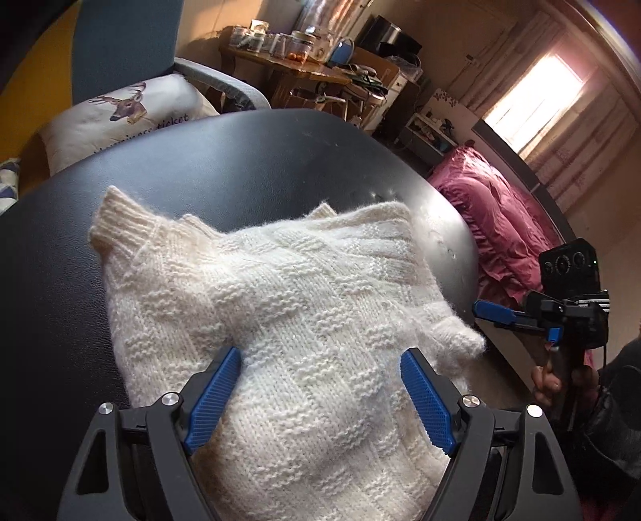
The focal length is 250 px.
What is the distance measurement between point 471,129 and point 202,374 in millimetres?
2929

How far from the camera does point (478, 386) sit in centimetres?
105.3

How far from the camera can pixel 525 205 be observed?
1.58m

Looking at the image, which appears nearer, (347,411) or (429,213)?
(347,411)

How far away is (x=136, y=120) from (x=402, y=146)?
98.03 inches

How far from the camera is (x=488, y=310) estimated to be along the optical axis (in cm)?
25.8

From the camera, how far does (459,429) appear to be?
0.06 meters

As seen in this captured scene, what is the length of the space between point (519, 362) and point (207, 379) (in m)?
1.56

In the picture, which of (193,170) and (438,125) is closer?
(193,170)

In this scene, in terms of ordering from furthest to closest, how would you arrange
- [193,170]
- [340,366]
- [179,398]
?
[193,170]
[340,366]
[179,398]

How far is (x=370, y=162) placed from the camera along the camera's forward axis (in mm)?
481

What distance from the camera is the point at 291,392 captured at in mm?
108

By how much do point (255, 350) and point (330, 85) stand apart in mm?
1518

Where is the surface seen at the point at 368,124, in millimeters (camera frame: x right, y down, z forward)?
(433, -1376, 1829)

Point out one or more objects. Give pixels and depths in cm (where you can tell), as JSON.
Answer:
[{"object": "cream knitted sweater", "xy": [289, 321], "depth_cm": 12.6}, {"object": "cluttered wooden desk", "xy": [297, 68]}, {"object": "deer-print cushion", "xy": [128, 112]}]

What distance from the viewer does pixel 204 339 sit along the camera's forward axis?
114mm

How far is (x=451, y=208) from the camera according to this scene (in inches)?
22.02

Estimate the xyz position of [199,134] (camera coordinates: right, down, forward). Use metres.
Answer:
(-0.192, -0.236, 0.313)
